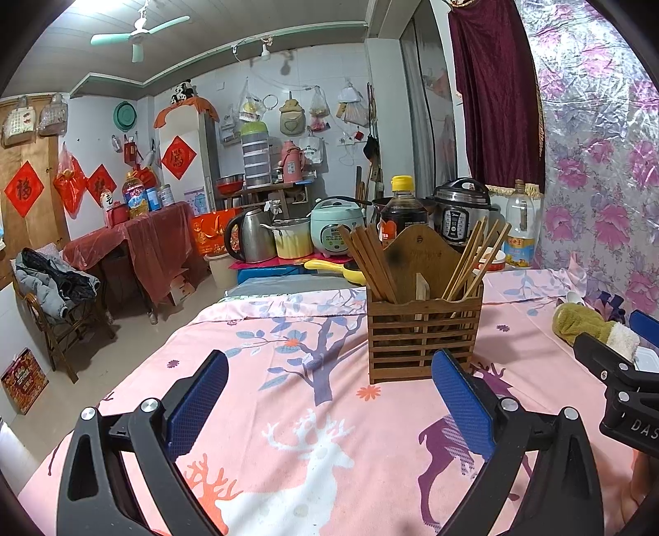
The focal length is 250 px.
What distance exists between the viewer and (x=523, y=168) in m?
0.567

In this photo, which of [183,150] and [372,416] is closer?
[372,416]

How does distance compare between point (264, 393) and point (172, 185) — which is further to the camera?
point (172, 185)

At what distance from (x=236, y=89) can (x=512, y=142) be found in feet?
8.332

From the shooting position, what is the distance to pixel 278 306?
0.566 metres

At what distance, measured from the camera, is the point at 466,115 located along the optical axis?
84.2cm

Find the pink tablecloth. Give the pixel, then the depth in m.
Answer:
(288, 412), 0.276 m

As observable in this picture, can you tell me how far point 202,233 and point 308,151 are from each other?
1.195m

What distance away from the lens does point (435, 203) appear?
89.8cm

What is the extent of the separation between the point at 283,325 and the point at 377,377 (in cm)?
24.5

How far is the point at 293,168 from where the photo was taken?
195.6 cm

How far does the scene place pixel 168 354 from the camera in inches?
15.91

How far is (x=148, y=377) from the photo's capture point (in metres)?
0.332

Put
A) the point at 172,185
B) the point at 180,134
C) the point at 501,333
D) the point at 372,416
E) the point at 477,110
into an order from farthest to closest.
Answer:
the point at 172,185
the point at 180,134
the point at 477,110
the point at 501,333
the point at 372,416

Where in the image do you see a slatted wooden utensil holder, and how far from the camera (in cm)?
(424, 330), 29.0 cm

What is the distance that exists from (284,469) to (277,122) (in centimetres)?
259.3

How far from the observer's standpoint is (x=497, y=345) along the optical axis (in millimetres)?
341

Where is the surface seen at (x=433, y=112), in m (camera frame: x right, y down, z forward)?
(0.949, -1.566, 1.837)

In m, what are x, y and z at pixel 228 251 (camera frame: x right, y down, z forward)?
(-0.431, -0.125, 1.004)
